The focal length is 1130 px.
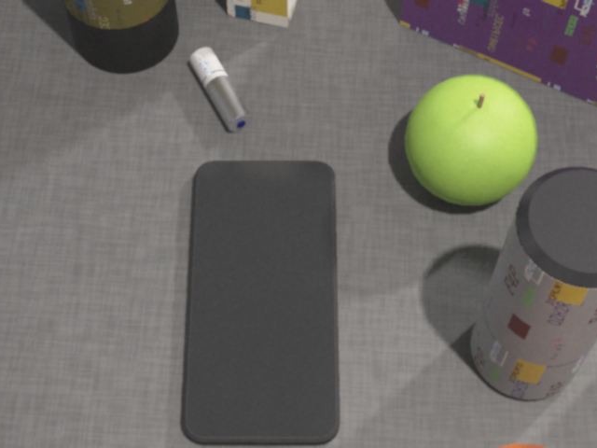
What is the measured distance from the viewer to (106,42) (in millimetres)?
603

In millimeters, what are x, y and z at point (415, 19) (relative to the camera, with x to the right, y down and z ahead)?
(66, -115, 633)

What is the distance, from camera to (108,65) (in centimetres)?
62.2

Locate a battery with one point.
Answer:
[220,90]

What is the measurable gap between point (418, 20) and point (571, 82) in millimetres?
91

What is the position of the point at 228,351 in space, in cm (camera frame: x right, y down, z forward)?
(-3.4, 6.1, 54.1)

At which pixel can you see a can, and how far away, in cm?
[559,279], 42.5 cm

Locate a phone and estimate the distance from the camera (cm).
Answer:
(263, 305), 55.2 cm

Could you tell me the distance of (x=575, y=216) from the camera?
1.422 feet

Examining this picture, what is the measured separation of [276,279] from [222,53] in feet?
0.485

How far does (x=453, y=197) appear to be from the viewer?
0.560 m

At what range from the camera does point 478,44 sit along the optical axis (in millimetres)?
624

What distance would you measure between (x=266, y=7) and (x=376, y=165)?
112 mm

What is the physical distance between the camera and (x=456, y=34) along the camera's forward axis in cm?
62.6

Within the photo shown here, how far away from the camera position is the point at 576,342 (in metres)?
0.472

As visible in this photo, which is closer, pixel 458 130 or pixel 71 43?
pixel 458 130

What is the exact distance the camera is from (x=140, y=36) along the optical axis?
1.977 feet

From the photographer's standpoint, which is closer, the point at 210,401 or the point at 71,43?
the point at 210,401

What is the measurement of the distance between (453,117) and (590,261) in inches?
5.55
